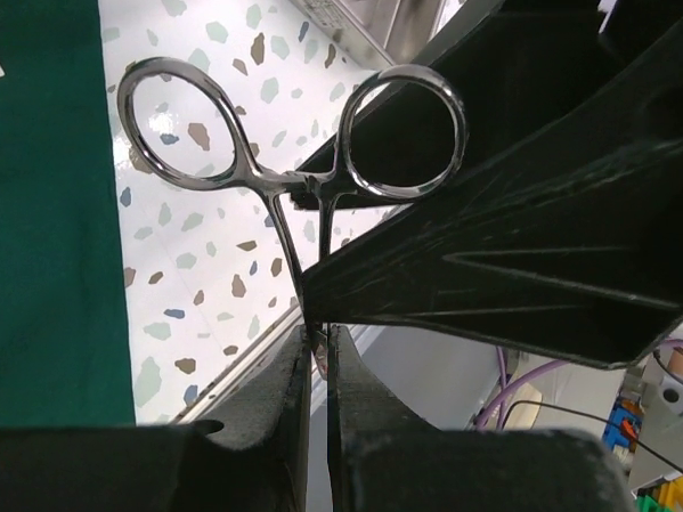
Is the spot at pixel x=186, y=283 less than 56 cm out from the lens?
Yes
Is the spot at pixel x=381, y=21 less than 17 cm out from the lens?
No
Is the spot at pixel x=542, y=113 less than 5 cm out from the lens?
No
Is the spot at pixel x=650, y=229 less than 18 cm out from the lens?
Yes
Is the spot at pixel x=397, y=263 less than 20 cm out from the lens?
Yes
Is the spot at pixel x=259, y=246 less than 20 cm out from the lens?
No
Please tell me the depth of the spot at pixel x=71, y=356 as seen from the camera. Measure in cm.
25 cm
